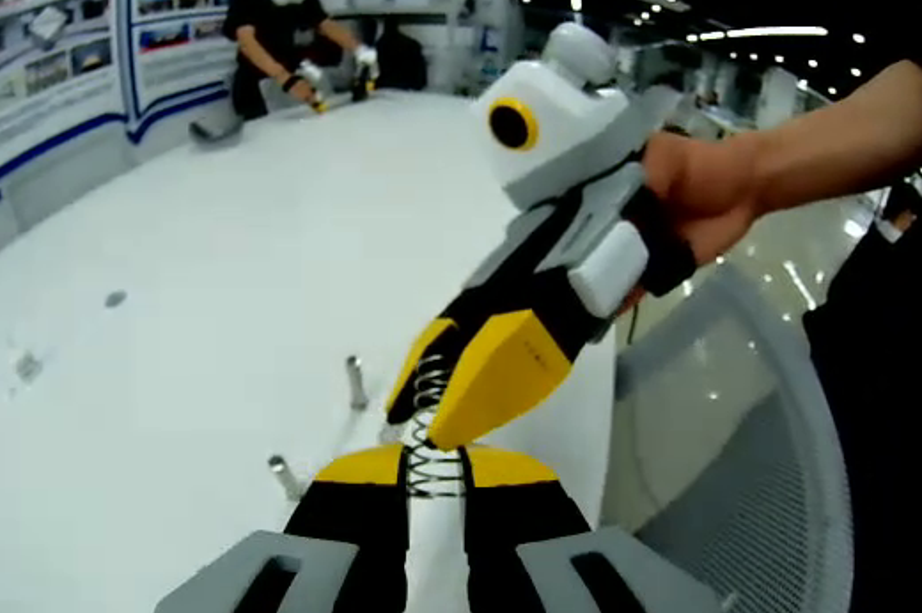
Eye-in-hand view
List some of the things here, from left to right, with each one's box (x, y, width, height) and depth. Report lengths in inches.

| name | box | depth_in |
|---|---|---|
| small metal cylinder | [268, 455, 37, 46] | 8.4 |
| small metal cylinder | [346, 354, 23, 57] | 11.6 |

